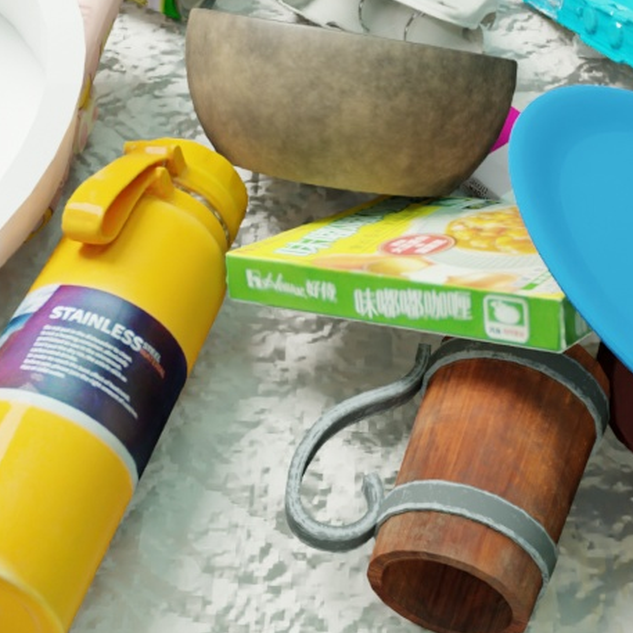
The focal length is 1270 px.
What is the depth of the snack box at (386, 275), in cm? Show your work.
Edges: (226, 272), (590, 328)
Actual size ~ 16.4 cm
Size in the image = sqrt((590 - 226)**2 + (328 - 272)**2) = 368 px
Distance from the camera = focal length * actual size / size in the image = 1270 * 16.4 / 368 = 56.6 cm
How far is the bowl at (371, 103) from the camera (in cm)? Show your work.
Edges: (187, 84), (499, 136)
Actual size ~ 15.6 cm
Size in the image = sqrt((499 - 187)**2 + (136 - 84)**2) = 316 px
Distance from the camera = focal length * actual size / size in the image = 1270 * 15.6 / 316 = 62.7 cm
